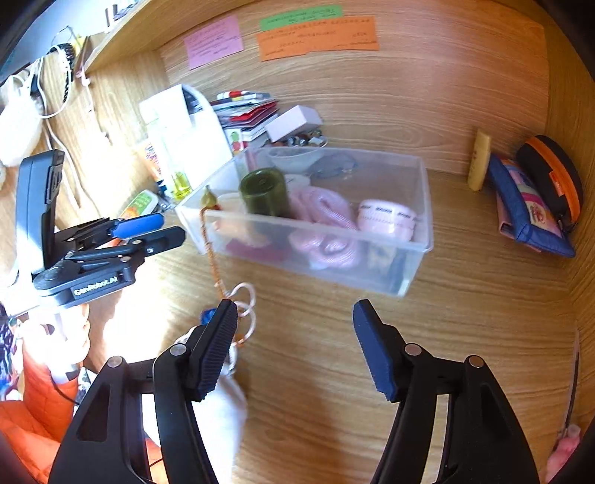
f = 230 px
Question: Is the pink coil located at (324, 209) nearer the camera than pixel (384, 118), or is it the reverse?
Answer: the pink coil located at (324, 209)

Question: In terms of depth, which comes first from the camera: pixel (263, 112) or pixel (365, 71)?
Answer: pixel (365, 71)

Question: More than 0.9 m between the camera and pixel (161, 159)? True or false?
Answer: false

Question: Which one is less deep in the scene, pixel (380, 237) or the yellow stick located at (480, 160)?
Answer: pixel (380, 237)

